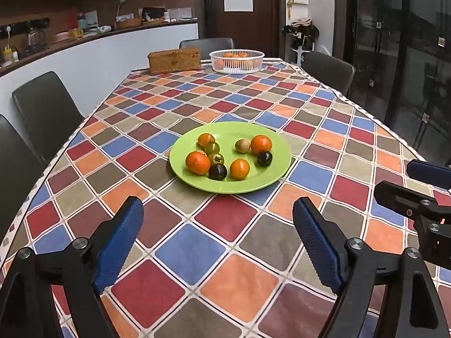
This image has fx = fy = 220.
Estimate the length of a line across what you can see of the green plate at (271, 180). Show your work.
Physical size ≈ 21.4 cm
Opposite edges: (169, 158), (290, 158)
Apparent size = 290 - 169 = 121 px
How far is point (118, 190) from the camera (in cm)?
34.1
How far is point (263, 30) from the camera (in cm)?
230.6
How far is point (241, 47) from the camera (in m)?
2.39
